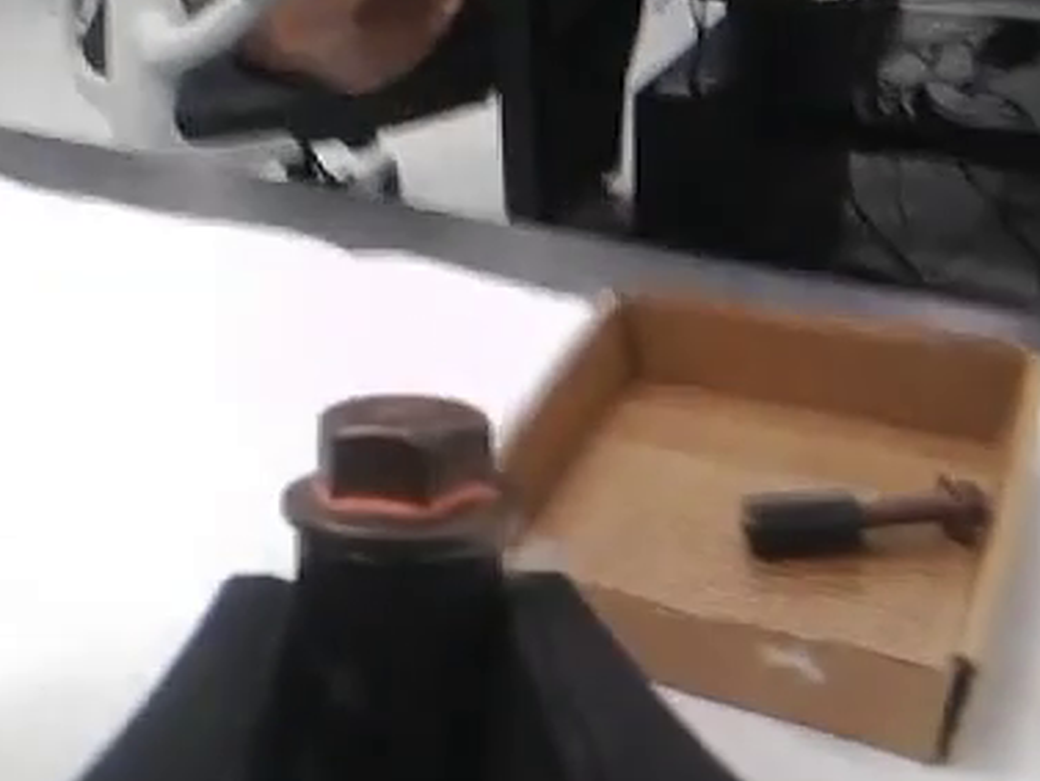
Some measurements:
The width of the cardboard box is sixteen centimetres.
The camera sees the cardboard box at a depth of thirty-seven centimetres.
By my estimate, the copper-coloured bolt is twelve centimetres from the camera.
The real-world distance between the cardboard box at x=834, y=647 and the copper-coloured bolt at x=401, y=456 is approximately twenty-nine centimetres.
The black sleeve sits eleven centimetres from the camera.
